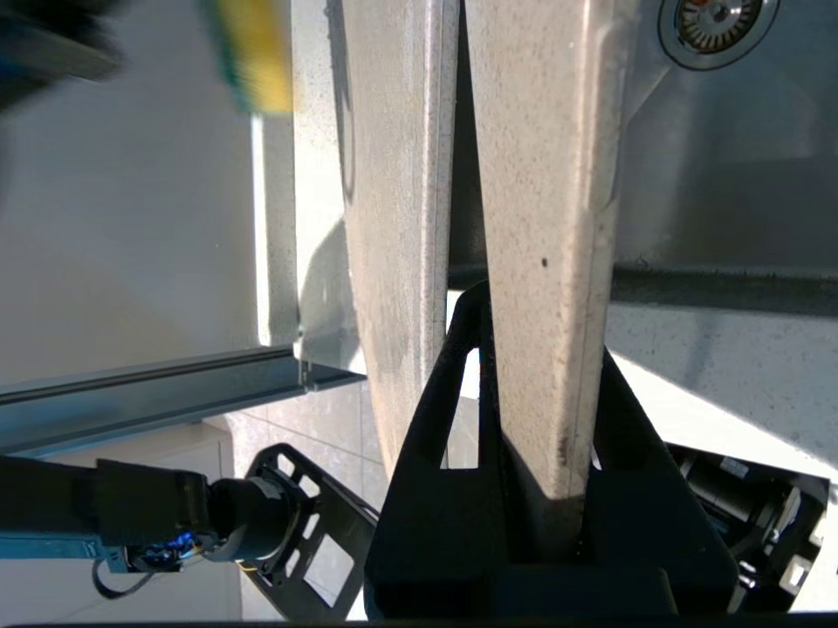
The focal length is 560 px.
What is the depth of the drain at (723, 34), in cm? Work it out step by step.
Real size ≈ 9.9 cm
Edge pixels: (660, 34), (763, 34)
Size in the image = 763 − 660 = 103 px
Depth = focal length × real size ÷ size in the image = 560 × 9.9 ÷ 103 = 53.8 cm
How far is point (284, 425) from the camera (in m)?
2.238
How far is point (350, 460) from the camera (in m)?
1.969
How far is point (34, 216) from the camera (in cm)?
54.2
